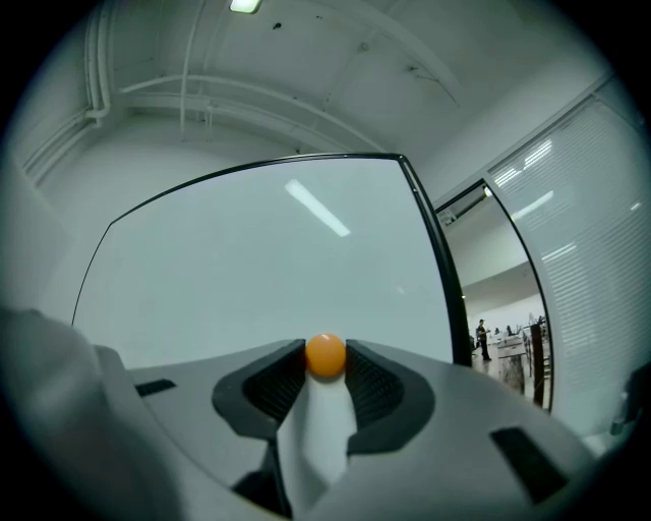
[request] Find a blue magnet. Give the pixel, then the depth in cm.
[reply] not in view
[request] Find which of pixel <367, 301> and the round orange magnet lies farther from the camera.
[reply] pixel <367, 301>
